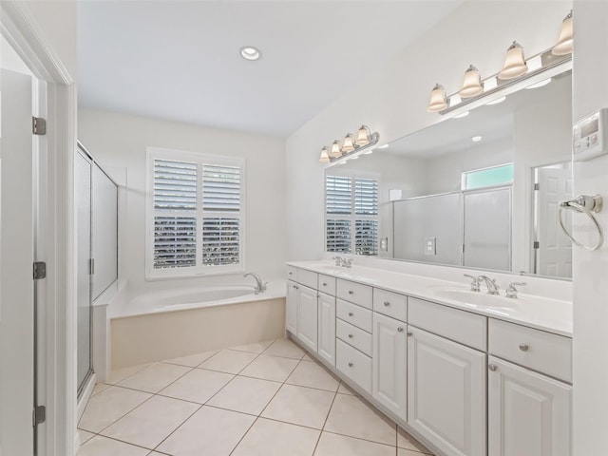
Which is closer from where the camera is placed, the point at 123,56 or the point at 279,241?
the point at 123,56

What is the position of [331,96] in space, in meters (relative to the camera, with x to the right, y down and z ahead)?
(0.28, -1.38, 2.98)

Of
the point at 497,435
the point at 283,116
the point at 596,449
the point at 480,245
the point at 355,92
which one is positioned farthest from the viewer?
the point at 283,116

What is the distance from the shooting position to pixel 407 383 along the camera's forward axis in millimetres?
1559

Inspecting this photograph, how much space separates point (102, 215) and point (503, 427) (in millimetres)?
3136

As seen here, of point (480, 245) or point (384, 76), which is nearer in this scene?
point (480, 245)

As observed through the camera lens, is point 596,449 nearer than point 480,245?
Yes

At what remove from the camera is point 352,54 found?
229 centimetres

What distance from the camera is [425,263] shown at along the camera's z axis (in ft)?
6.82

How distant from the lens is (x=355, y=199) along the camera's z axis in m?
2.85

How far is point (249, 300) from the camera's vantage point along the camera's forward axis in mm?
3008

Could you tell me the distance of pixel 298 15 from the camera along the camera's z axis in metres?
1.88

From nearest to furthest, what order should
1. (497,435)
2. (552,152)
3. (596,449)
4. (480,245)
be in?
(596,449)
(497,435)
(552,152)
(480,245)

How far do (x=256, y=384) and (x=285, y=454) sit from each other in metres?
0.75

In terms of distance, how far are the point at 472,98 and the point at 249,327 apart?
275cm

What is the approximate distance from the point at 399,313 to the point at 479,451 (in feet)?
2.15

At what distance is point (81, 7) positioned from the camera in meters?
1.78

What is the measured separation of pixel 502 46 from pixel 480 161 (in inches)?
24.6

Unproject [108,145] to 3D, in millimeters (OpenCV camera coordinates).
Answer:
(-2299, -968, 3340)

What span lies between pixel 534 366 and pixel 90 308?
107 inches

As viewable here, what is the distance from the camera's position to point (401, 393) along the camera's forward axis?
159 cm

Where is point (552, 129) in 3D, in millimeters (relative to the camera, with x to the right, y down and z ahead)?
(1214, -480, 1386)

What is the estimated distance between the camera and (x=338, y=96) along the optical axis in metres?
2.98
